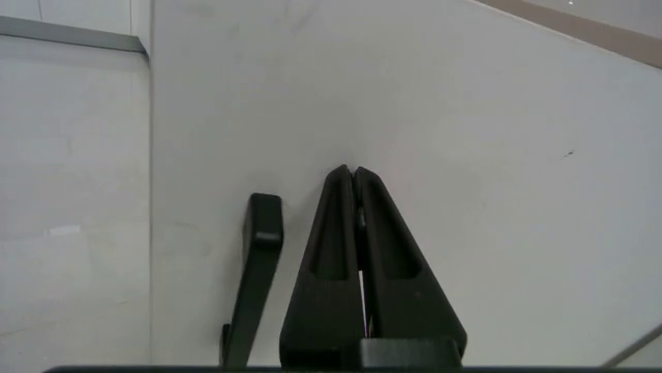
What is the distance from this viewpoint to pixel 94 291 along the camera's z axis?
726 mm

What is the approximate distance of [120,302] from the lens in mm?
741

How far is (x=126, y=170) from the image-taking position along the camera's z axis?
1023 millimetres

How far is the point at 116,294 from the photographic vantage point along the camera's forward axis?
75.0cm

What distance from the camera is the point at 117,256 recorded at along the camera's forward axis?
82.1cm

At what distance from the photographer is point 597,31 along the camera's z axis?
0.286 meters
